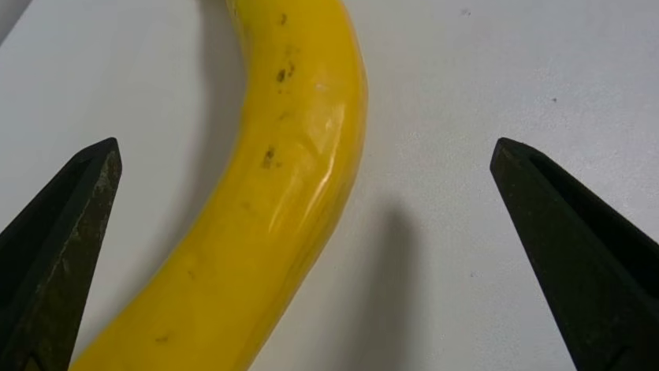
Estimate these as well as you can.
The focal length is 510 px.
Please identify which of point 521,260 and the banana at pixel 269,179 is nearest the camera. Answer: The banana at pixel 269,179.
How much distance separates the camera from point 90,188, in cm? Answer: 10 centimetres.
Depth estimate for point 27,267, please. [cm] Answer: 8 centimetres.
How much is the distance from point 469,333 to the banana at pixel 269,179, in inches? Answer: 3 inches.
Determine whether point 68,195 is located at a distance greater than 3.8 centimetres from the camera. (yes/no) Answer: Yes.
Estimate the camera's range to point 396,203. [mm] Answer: 173 millimetres.
